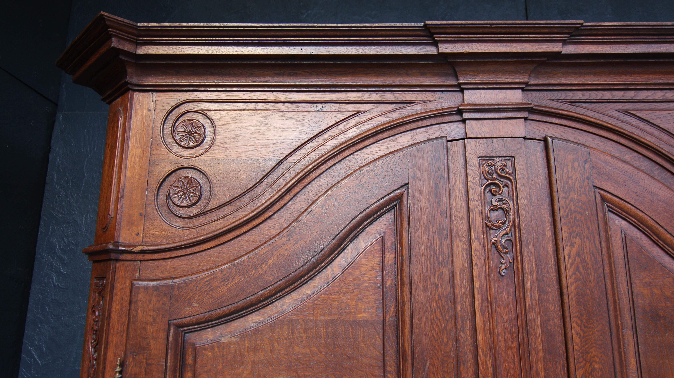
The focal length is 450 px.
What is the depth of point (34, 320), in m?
1.25
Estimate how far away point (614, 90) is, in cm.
98.8
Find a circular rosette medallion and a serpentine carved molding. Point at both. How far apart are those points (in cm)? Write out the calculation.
Circular rosette medallion: pixel (183, 193), depth: about 94.6 cm
Serpentine carved molding: pixel (279, 195), depth: about 94.3 cm
Gap across the image: about 20.2 cm
Depth gap = 94.6 - 94.3 = 0.3 cm
Straight-line distance = sqrt(gap across the image^2 + depth gap^2) = sqrt(20.2^2 + 0.3^2) = 20.2 cm
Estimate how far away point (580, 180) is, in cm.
94.4
